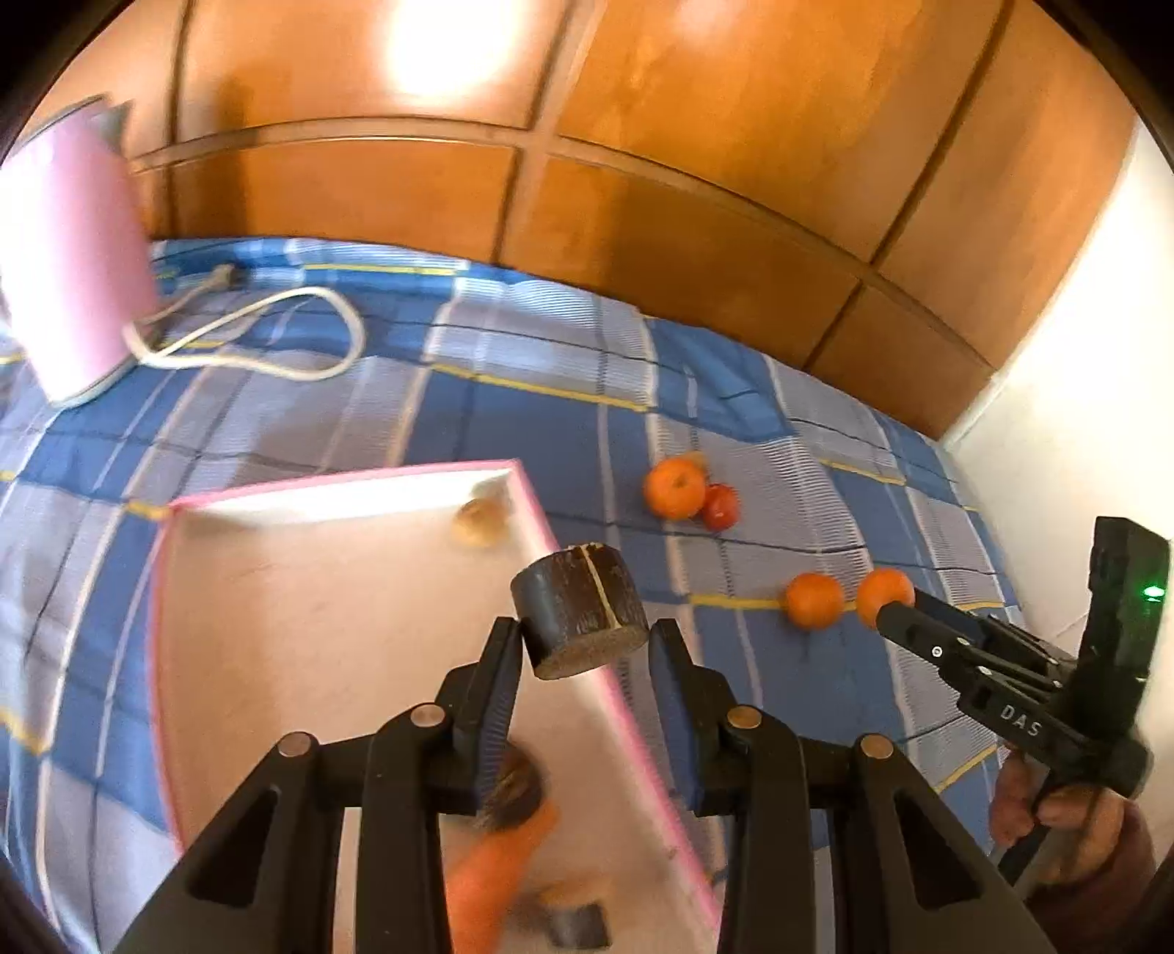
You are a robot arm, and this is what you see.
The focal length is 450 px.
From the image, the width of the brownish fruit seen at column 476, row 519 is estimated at 1 inch.
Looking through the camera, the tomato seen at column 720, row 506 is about 11 inches away.
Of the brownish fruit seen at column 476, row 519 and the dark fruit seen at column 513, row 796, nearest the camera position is the dark fruit.
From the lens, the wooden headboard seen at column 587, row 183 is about 13 inches away.
